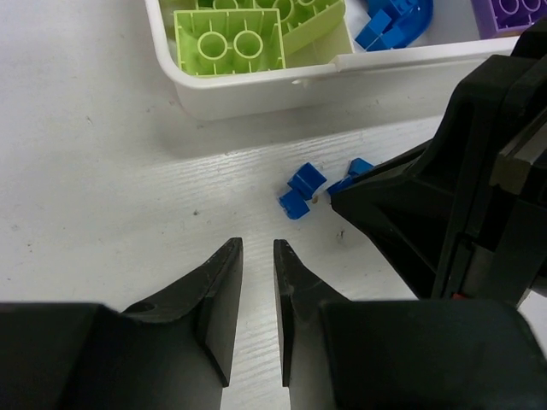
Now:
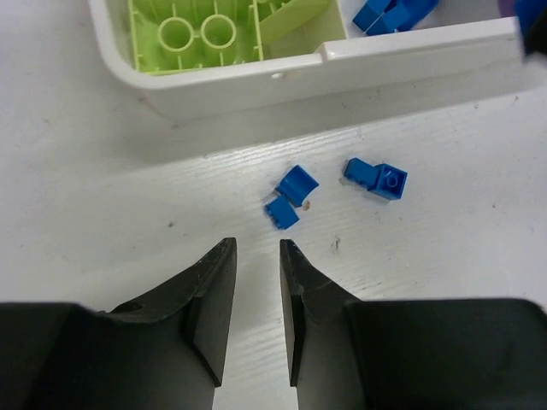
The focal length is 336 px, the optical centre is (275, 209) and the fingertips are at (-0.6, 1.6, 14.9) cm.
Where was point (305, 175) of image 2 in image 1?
[315, 172]
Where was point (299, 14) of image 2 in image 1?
[312, 33]
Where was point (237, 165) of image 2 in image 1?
[254, 161]
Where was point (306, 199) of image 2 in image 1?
[315, 193]
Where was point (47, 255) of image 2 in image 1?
[86, 238]
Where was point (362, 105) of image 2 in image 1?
[363, 112]
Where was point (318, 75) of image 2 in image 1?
[330, 83]
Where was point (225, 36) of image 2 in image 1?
[251, 49]
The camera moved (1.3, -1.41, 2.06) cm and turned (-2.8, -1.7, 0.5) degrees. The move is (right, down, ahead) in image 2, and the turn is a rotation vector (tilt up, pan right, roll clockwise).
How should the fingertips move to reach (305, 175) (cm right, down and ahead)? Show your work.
Same point in image 1: (315, 172)
Lens distortion: small
Corrected for the turn = (315, 172) rotated by (2.8, 1.7, -0.5) degrees = (325, 155)
Shift in x = 325 - 305 = 20 px
Pixels from centre = 325 - 275 = 50 px
Depth = (focal length · move right - pixels from centre · move ahead) / shift = (336 · 1.3 - 50 · 2.06) / 20 = (436.8 - 103) / 20 = 333.8 / 20 = 16.7 cm
Right of the camera = (x - centre x) · depth / focal length = (305 - 275) · 16.7 / 336 = 1.5 cm
Down from the camera = (y - centre y) · depth / focal length = (175 - 209) · 16.7 / 336 = -1.7 cm
Offset = (right, down, depth) - fingertips = (1.5, -1.7, 16.7) - (-0.6, 1.6, 14.9) = (2.1, -3.3, 1.8) cm
Between the fingers? no
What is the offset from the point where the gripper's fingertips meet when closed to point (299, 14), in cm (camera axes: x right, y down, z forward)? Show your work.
Same point in image 1: (312, 33)
Lens distortion: small
Corrected for the turn = (312, 33) rotated by (2.8, 1.7, -0.5) degrees = (322, 10)
Shift in x = 322 - 299 = 23 px
Pixels from centre = 322 - 275 = 47 px
Depth = (focal length · move right - pixels from centre · move ahead) / shift = (336 · 1.3 - 47 · 2.06) / 23 = (436.8 - 96.82) / 23 = 339.98 / 23 = 14.8 cm
Right of the camera = (x - centre x) · depth / focal length = (299 - 275) · 14.8 / 336 = 1.1 cm
Down from the camera = (y - centre y) · depth / focal length = (14 - 209) · 14.8 / 336 = -8.6 cm
Offset = (right, down, depth) - fingertips = (1.1, -8.6, 14.8) - (-0.6, 1.6, 14.9) = (1.7, -10.2, -0.1) cm
Between the fingers? no
